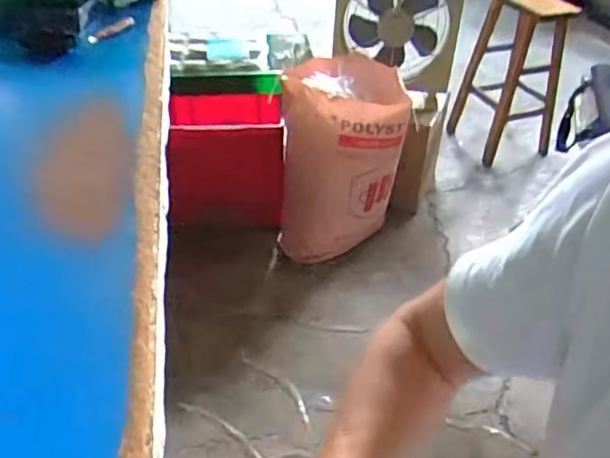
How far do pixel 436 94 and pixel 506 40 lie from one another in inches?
19.56

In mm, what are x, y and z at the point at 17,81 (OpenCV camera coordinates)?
(-544, -279, 1115)

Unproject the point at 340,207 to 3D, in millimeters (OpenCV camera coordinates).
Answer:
(94, -57, 1571)

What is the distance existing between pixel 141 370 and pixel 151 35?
2.687ft

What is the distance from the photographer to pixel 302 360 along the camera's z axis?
1.419 metres

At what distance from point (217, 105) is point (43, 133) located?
0.577 m

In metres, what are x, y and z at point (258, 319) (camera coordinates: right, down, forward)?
(-0.121, 0.236, 1.535)

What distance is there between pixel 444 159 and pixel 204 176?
0.872m

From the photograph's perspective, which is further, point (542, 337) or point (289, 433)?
point (289, 433)

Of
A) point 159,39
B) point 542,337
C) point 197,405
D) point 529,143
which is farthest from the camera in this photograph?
point 529,143

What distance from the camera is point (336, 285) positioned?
5.439 feet

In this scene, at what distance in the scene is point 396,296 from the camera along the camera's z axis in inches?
66.82

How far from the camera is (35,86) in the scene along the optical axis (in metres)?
1.130

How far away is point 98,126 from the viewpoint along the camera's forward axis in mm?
1248

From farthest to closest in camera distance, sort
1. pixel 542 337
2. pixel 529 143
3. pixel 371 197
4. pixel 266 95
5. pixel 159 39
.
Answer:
1. pixel 529 143
2. pixel 266 95
3. pixel 371 197
4. pixel 159 39
5. pixel 542 337

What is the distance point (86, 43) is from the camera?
1.213 meters

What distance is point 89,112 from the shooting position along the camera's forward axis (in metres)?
1.211

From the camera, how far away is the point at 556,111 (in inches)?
80.41

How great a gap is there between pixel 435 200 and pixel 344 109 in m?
0.650

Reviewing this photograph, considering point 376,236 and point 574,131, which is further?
point 376,236

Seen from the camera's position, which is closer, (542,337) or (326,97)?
(542,337)

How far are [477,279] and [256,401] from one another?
1.036m

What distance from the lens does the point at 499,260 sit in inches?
14.38
